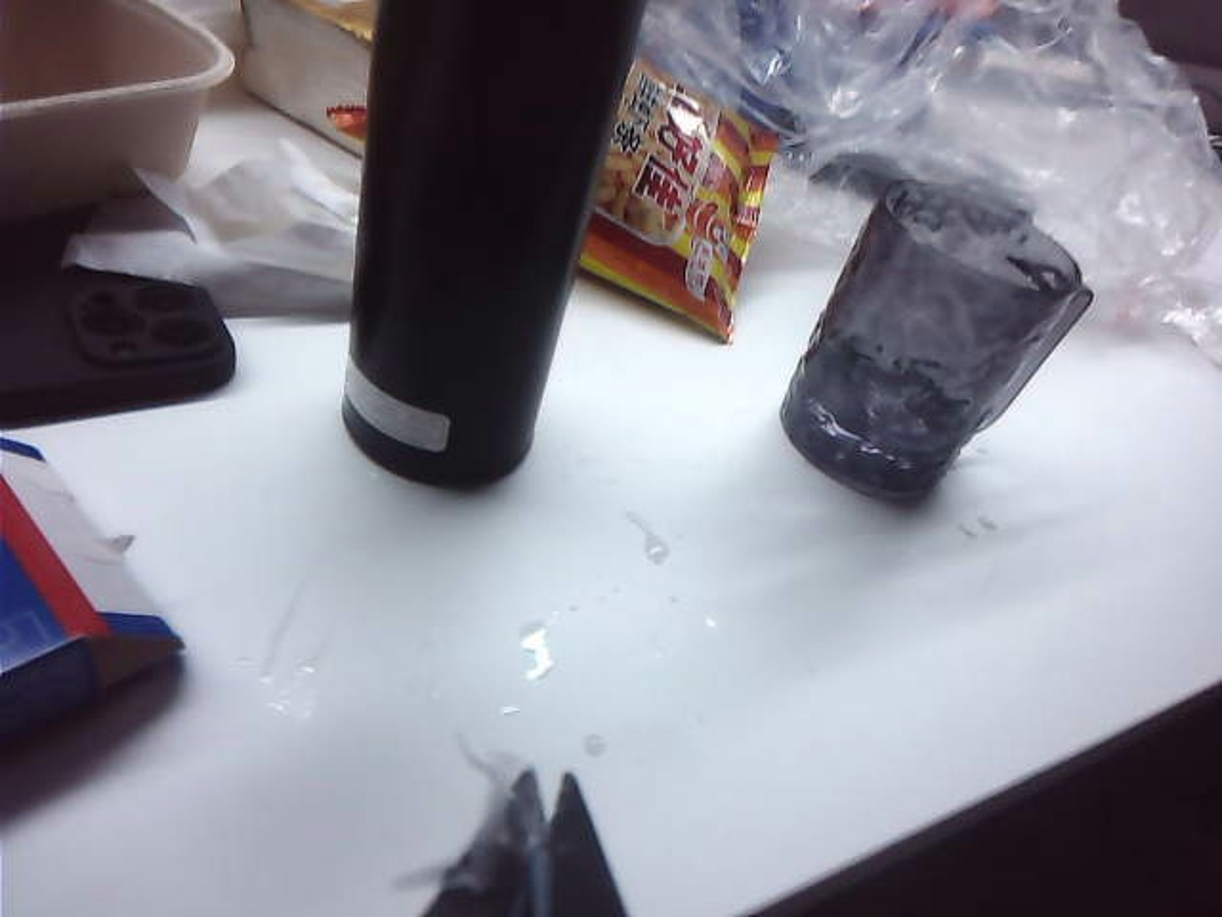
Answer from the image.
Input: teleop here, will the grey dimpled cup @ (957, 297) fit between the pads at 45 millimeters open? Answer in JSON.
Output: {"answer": false}
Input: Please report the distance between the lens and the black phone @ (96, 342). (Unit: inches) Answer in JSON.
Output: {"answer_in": 10.7}
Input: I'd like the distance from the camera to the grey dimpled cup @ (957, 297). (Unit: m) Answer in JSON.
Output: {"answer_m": 0.290}
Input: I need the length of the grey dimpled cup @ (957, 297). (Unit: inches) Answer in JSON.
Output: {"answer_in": 4.9}
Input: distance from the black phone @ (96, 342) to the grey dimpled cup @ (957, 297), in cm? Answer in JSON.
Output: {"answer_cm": 27.7}
